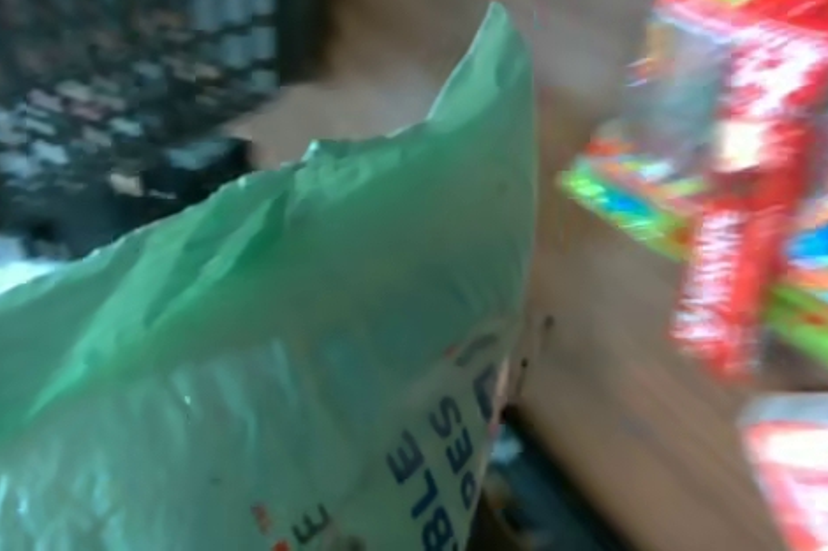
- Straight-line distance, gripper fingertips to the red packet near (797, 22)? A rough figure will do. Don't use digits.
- seven inches
